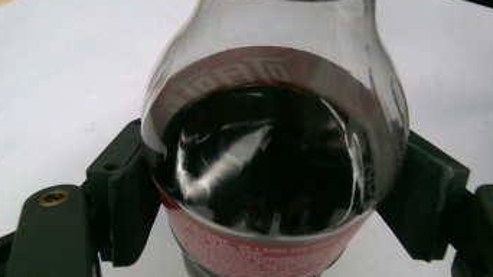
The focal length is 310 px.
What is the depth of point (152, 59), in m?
0.28
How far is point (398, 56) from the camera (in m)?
0.30
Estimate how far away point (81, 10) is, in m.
0.33
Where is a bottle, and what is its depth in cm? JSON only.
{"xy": [276, 127], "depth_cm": 6.4}
